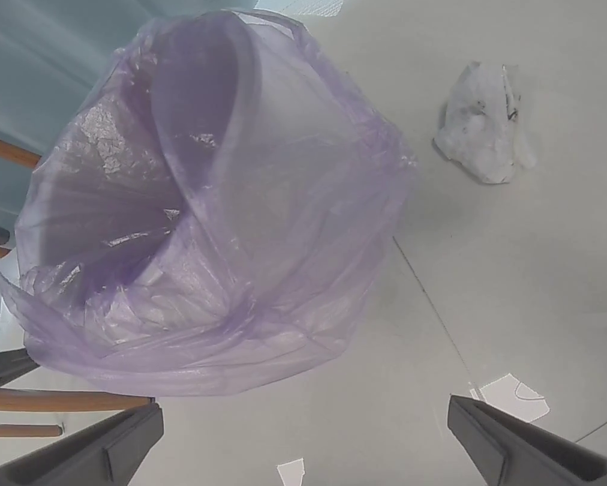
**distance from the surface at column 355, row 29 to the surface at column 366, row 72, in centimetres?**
10.2

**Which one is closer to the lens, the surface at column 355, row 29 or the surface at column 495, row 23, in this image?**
surface at column 495, row 23

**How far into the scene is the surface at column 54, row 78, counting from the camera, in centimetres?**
44.0

